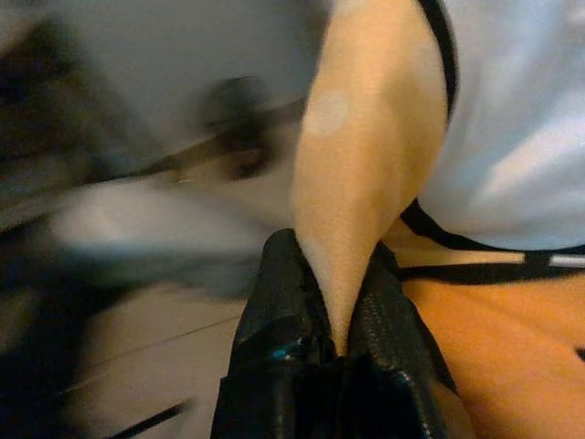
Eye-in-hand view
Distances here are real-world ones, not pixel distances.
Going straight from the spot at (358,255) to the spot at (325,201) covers 1.1 centimeters.
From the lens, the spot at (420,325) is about 6.2 centimeters away.
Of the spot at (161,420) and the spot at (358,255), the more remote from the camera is the spot at (161,420).
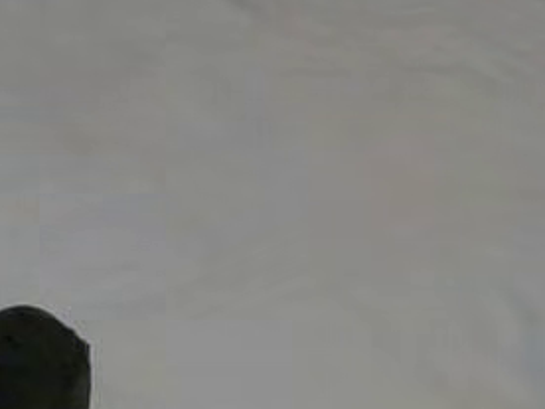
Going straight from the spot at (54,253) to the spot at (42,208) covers 3.5 centimeters.
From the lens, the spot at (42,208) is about 38.9 centimeters away.
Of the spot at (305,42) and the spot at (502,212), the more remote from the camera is the spot at (305,42).
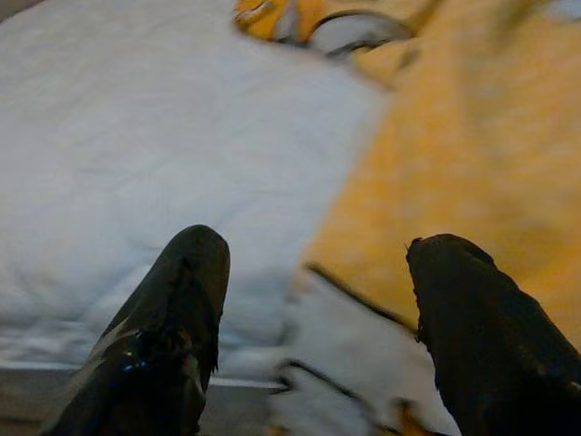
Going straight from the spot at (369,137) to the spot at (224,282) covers 28.3 centimeters.
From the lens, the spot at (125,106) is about 53.1 centimeters away.
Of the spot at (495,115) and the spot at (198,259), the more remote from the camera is the spot at (495,115).
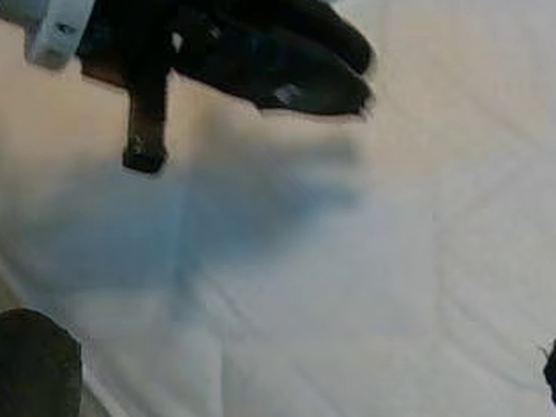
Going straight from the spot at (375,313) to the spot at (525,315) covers 5.7 centimeters.
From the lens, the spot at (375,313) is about 28.2 centimeters away.
